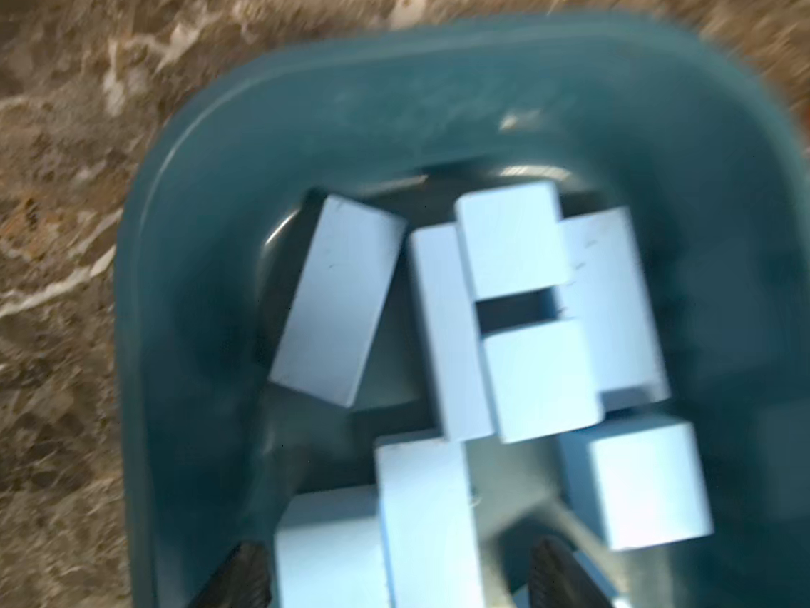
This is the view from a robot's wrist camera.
With the gripper as reference, the blue block at (333,601) sits to the left.
In the pointing direction, the distance still to close between the jaws and the teal tray at (599,102) is 84 millimetres.
The lateral shift required before the jaws line up with the teal tray at (599,102) is 60 millimetres right.
Counting only the direction the gripper points, the blue block at (333,601) is ahead of the jaw tips by 22 millimetres.
